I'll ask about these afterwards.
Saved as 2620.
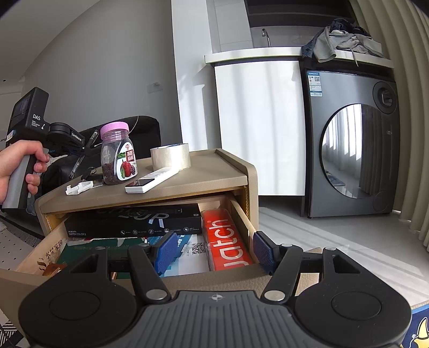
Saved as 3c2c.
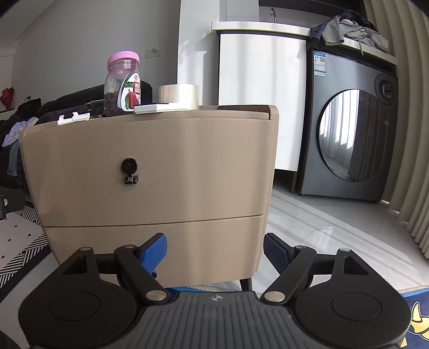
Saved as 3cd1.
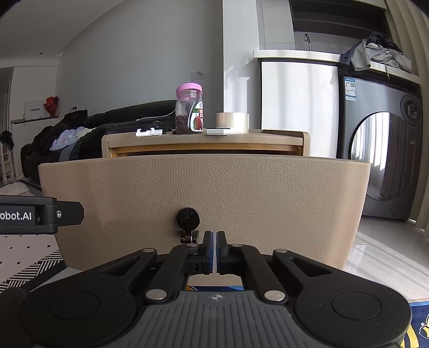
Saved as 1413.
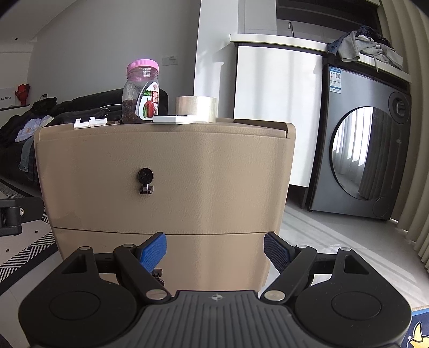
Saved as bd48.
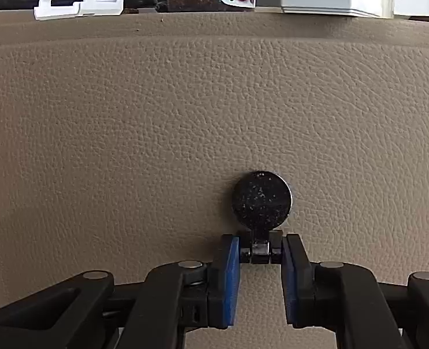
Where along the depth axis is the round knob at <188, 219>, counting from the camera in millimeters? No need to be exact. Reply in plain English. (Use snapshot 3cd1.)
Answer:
Its depth is about 180 mm.
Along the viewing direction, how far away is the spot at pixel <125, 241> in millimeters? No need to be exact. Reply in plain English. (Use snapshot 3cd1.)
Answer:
179 mm.
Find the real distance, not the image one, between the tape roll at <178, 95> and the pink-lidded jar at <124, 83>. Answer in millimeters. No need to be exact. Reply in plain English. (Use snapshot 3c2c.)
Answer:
The distance is about 111 mm.
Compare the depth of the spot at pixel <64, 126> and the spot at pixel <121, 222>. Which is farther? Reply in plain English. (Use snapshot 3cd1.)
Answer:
The spot at pixel <64, 126>, I'd say.
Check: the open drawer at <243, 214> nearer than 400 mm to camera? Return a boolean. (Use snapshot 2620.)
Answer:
True
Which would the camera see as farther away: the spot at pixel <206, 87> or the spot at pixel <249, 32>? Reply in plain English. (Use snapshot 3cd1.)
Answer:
The farther one is the spot at pixel <206, 87>.
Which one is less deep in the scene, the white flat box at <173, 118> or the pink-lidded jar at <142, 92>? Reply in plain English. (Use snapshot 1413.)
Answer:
The white flat box, I think.
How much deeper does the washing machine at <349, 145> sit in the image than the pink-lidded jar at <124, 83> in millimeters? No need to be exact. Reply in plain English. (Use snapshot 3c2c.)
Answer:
About 571 mm.
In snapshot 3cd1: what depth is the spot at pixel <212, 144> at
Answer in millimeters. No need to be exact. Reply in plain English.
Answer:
Maybe 380 mm.
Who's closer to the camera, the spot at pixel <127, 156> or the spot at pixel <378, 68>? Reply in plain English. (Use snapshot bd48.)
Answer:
The spot at pixel <378, 68>, I think.
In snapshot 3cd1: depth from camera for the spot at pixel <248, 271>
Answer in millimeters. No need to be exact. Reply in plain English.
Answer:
That's 74 mm.
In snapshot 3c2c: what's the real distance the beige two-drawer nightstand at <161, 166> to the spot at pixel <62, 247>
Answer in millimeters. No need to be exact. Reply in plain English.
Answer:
That's roughly 250 mm.
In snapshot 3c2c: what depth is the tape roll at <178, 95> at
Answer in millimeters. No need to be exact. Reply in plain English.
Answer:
About 352 mm from the camera.
